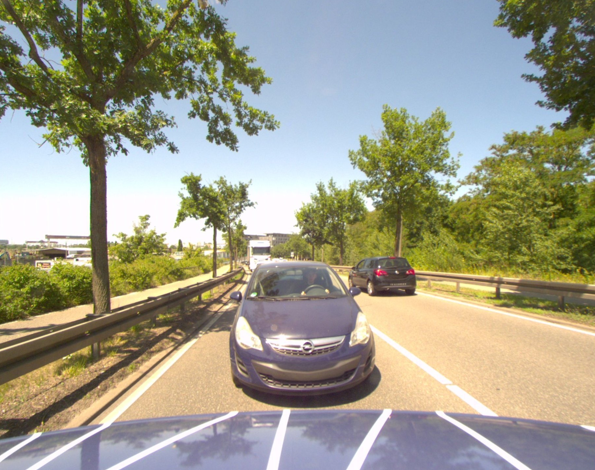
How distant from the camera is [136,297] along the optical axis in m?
11.9

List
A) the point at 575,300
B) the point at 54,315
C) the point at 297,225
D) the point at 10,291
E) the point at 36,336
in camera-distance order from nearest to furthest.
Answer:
the point at 36,336 → the point at 575,300 → the point at 10,291 → the point at 54,315 → the point at 297,225

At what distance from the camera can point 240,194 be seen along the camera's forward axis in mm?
28849

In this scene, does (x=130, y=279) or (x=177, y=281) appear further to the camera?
(x=177, y=281)

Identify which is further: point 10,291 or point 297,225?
point 297,225

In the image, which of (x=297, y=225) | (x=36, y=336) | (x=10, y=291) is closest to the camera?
(x=36, y=336)

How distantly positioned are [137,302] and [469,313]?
35.8 feet

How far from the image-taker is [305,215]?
42098mm

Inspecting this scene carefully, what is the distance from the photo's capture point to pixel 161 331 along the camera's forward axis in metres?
6.22

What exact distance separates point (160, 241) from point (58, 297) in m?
16.1

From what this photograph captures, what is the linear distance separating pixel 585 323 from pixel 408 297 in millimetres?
5527

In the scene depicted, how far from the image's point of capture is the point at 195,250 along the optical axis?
4510 centimetres

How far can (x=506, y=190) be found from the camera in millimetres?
19001

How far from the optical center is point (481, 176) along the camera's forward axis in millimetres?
24481

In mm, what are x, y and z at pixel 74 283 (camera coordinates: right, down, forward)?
(-6932, 1487, 8882)

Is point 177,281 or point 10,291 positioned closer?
point 10,291

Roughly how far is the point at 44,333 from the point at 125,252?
17.3 metres

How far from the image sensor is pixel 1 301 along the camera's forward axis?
6747 mm

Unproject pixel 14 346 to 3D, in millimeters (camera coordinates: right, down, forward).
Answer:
(-5236, 2050, 5156)

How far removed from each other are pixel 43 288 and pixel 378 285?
993cm

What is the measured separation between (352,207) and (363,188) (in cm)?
1095

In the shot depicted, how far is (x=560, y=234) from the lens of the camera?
17977 mm

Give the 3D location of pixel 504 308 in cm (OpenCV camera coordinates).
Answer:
(563, 203, 824)
